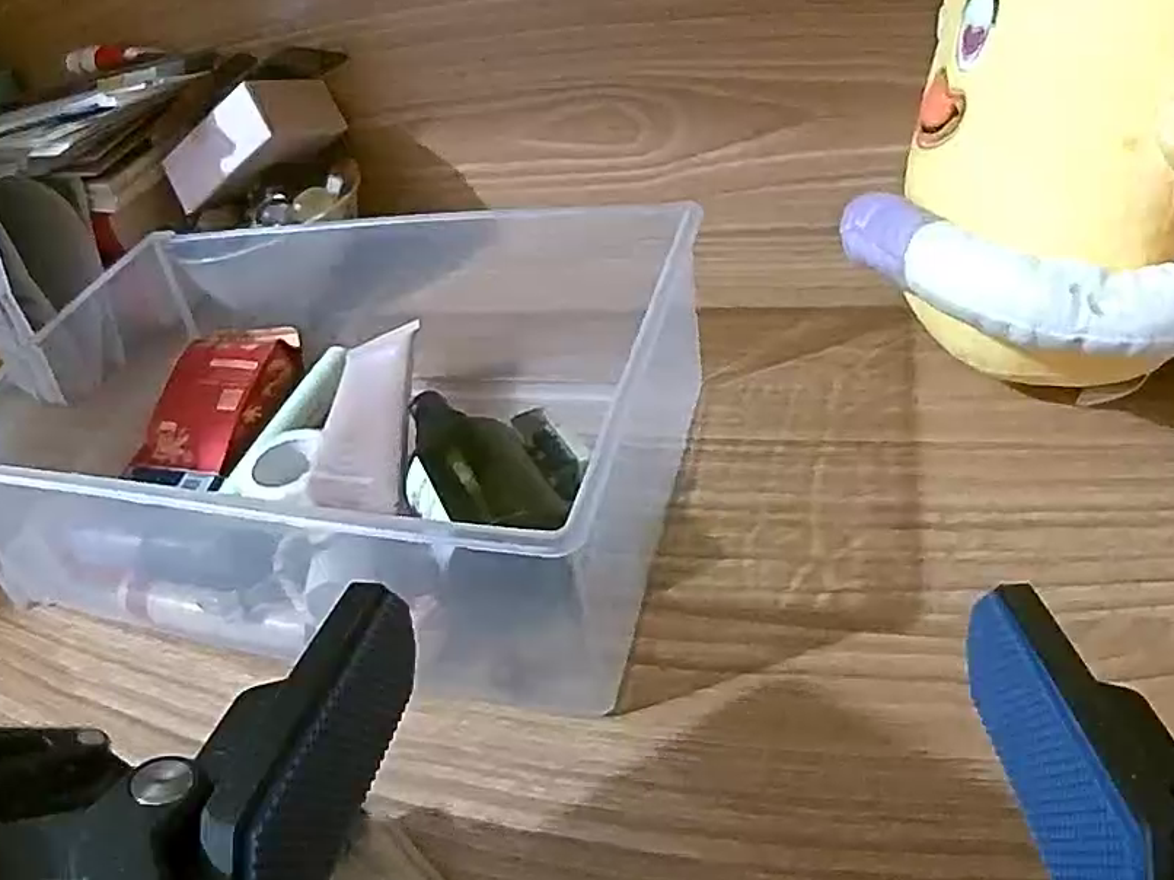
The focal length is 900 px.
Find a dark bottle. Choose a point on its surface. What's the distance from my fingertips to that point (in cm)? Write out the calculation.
Where the fingertips would meet: pixel (691, 619), depth ~ 12.9 cm
Dark bottle: pixel (478, 465), depth ~ 25.7 cm
Ahead = object depth - fingertip depth = 25.7 - 12.9 = 12.8 cm
Right of the fingertips ~ -6.1 cm
Down from the fingertips ~ -0.9 cm
Total distance = sqrt(ahead**2 + right**2 + down**2) = sqrt(12.8**2 + (-6.1)**2 + (-0.9)**2) = 14.2 cm
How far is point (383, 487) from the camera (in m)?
0.273
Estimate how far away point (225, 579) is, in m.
0.225
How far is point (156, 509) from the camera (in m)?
0.209
